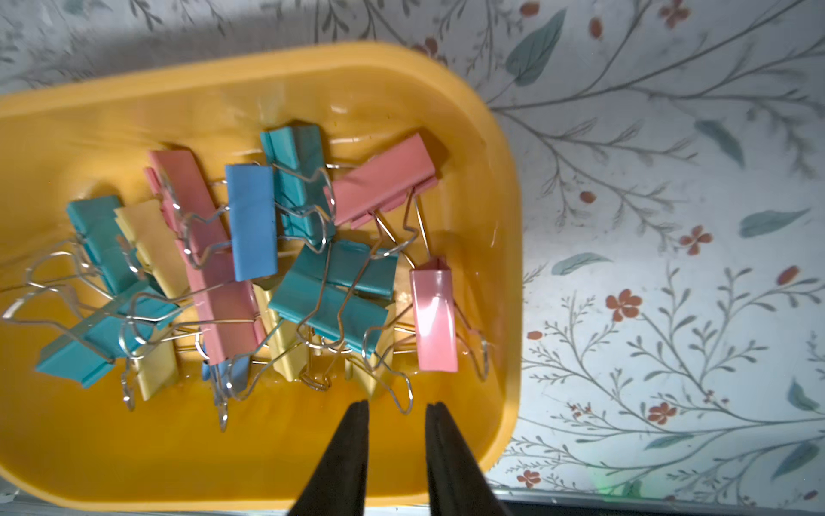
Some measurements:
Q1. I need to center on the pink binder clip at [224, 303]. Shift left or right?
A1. left

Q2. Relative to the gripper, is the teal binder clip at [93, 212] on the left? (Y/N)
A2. Y

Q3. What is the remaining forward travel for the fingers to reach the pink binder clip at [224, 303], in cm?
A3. 6.3

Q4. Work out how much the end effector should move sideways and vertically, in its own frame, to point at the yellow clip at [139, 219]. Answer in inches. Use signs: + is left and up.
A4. [+5.3, +1.4]

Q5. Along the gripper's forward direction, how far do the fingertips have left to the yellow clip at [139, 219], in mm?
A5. 75

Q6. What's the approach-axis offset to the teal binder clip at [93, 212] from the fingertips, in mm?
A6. 79

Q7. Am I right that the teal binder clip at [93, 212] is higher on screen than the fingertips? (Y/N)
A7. Y

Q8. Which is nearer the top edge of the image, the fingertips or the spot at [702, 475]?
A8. the fingertips

